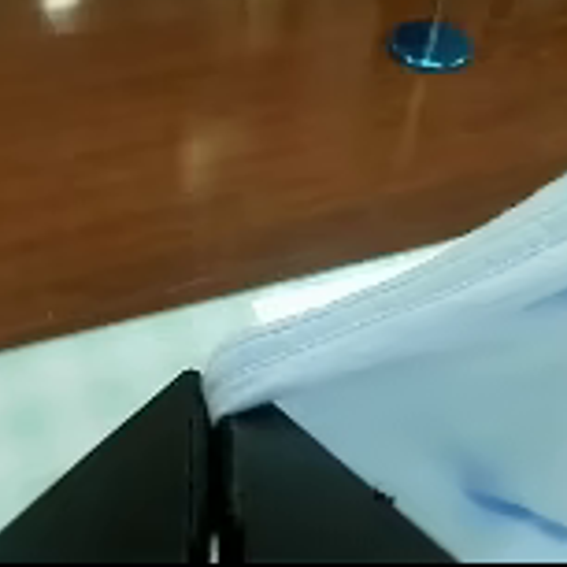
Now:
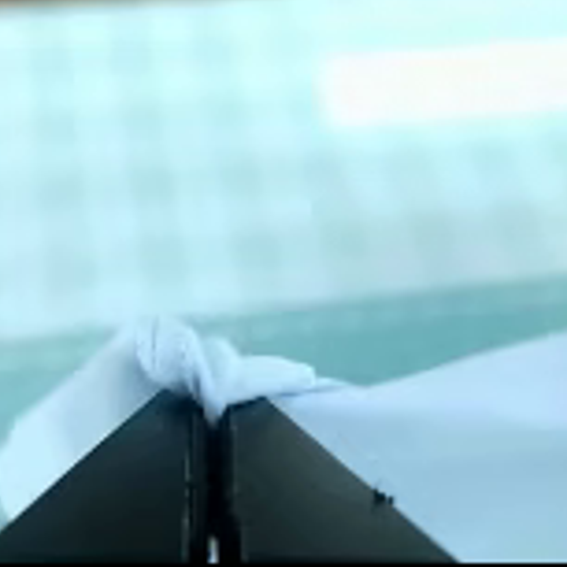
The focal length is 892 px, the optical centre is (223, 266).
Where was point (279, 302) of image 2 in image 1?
out of view
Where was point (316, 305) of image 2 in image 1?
out of view
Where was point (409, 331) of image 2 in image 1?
out of view
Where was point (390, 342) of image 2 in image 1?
out of view
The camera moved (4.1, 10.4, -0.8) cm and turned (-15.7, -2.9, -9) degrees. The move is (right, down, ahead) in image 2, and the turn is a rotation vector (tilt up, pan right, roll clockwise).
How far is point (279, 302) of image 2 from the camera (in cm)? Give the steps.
Same point in image 1: out of view, so can't triangulate
Estimated depth ≈ 71.7 cm
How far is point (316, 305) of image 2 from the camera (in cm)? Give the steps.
Same point in image 1: out of view, so can't triangulate
Estimated depth ≈ 71.8 cm
